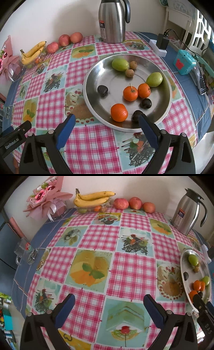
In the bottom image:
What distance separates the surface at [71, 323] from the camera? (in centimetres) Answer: 15.3 centimetres
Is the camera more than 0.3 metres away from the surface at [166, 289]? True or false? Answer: False
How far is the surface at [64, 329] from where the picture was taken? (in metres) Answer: 0.145 metres
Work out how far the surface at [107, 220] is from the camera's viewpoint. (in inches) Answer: 11.5 inches
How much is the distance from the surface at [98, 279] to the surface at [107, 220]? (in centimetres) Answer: 24.1 centimetres
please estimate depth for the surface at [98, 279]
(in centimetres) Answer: 19.9 centimetres
